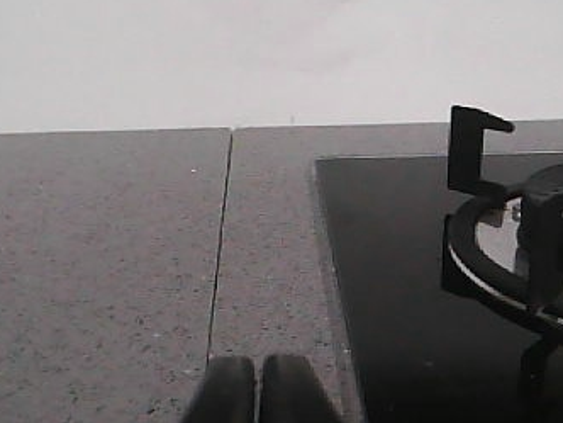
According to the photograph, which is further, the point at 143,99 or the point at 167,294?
the point at 143,99

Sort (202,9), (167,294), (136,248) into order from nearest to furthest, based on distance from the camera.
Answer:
(167,294)
(136,248)
(202,9)

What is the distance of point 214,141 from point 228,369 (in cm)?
51.7

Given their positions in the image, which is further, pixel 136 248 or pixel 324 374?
pixel 136 248

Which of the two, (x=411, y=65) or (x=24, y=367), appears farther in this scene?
(x=411, y=65)

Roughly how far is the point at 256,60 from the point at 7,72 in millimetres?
194

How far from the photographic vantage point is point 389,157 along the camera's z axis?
595 mm

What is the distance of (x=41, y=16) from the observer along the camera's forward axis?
634 mm

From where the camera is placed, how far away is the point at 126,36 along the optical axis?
643 millimetres

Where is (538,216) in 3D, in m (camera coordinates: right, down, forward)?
(0.115, 0.003, 0.381)

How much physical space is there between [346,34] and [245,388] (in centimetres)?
56.9

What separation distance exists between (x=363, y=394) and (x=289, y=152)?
319mm

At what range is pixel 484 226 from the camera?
43.5 centimetres

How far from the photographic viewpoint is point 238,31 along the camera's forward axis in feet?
2.116

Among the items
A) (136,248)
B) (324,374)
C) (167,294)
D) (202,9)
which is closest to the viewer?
(324,374)

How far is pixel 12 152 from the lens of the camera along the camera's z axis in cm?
62.0

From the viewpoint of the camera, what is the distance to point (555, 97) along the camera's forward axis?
2.211ft

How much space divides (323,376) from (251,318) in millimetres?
53

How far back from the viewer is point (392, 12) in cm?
64.3

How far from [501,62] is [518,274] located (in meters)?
0.308

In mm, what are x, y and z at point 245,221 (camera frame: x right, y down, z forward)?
(-21, 6, 483)

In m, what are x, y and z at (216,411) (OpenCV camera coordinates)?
(-0.008, 0.023, 0.098)

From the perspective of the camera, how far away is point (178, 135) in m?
0.658
